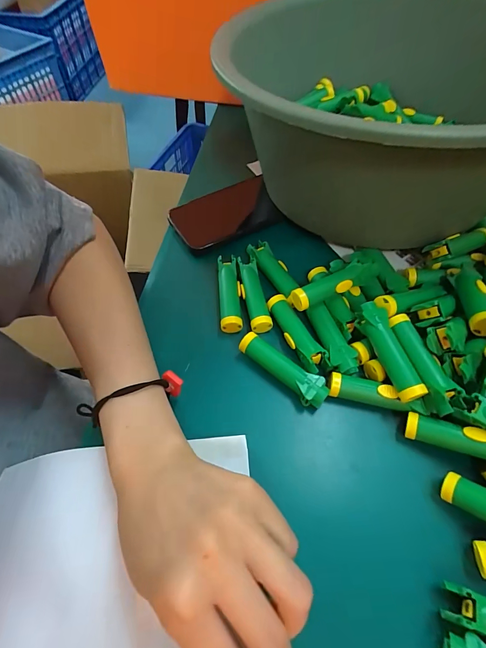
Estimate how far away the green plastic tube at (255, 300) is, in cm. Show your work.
Opposite edges: (240, 258), (259, 334)
Physical span ≈ 7.5 cm
Apparent span = √((259 - 240)² + (334 - 258)²) = 78 px
Focal length ≈ 330 px
Distance from the camera = focal length × physical span / apparent span = 330 × 7.5 / 78 = 31.7 cm
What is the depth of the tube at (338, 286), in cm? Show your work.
Opposite edges: (291, 304), (374, 265)
Physical span ≈ 8.2 cm
Apparent span = √((374 - 291)² + (304 - 265)²) = 92 px
Distance from the camera = focal length × physical span / apparent span = 330 × 8.2 / 92 = 29.4 cm
